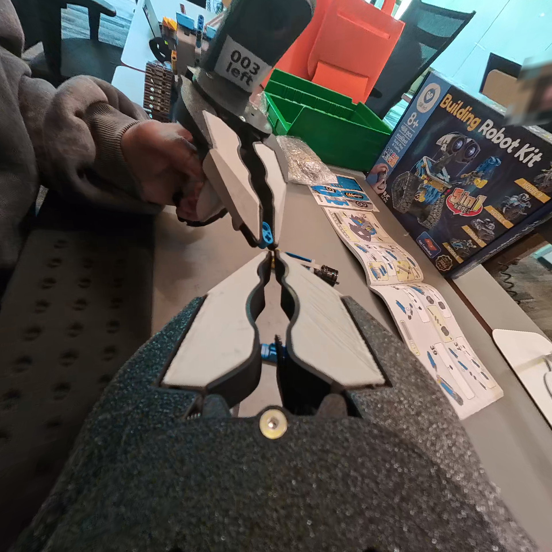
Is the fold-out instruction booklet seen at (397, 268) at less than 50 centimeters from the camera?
yes
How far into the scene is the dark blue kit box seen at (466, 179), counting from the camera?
Its depth is about 39.4 centimeters.
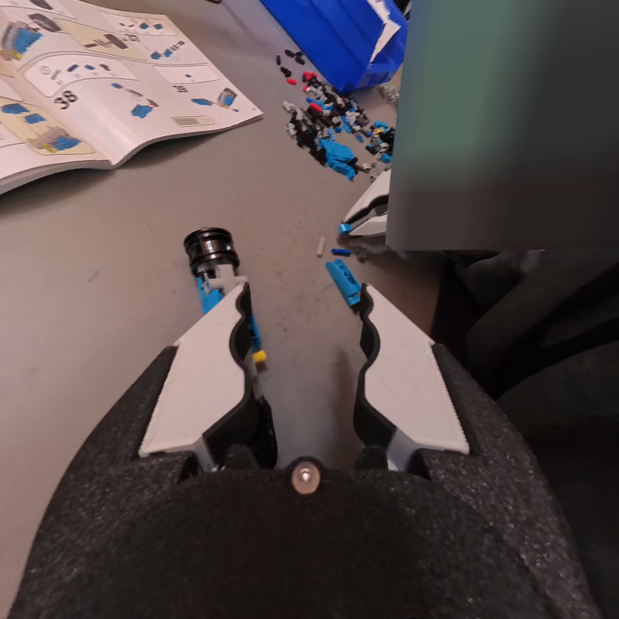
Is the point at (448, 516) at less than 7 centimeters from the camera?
yes
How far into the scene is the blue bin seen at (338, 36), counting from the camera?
Its depth is about 38.5 centimeters.
